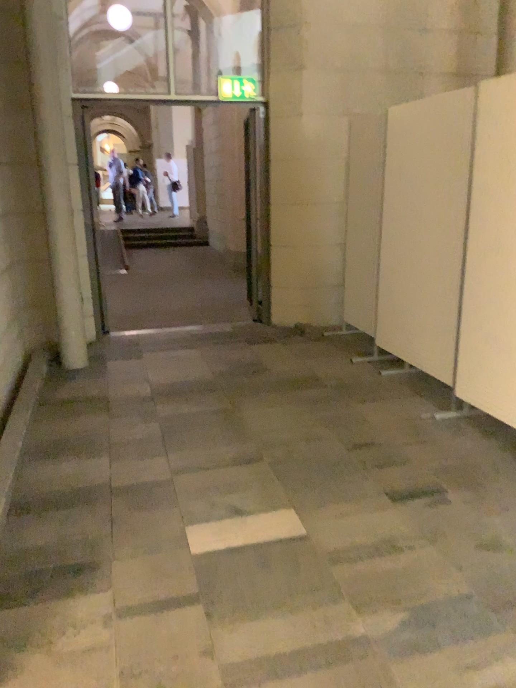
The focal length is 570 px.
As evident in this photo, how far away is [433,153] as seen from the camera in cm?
369

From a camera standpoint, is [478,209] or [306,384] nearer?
[478,209]

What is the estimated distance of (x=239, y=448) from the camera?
321 centimetres

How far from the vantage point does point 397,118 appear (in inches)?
159

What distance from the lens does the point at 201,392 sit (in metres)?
4.07

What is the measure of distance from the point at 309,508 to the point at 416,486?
0.56 meters

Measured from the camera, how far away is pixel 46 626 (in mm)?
1945

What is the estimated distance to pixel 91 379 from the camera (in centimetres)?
440

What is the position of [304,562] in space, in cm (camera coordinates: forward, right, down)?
(225, 18, 88)

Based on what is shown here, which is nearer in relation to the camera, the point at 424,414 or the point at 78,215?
the point at 424,414

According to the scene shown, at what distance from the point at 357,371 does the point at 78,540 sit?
262 cm

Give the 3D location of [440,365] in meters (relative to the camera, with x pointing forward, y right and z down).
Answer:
(3.81, 1.22, 0.19)

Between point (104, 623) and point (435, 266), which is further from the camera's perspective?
point (435, 266)

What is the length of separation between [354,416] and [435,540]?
1.31m

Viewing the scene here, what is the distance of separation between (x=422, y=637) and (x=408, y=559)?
39cm

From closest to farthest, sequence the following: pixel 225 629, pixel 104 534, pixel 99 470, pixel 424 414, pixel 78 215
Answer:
pixel 225 629
pixel 104 534
pixel 99 470
pixel 424 414
pixel 78 215

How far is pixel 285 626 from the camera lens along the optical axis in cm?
192

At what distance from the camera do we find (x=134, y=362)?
4750 mm

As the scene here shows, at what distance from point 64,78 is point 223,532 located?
3.53m

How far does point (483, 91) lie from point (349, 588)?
2.57 m

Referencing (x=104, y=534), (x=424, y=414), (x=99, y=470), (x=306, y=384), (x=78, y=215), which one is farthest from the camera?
(x=78, y=215)

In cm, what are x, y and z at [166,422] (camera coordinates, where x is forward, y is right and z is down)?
(359, -57, 54)

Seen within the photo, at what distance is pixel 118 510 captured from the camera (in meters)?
2.62
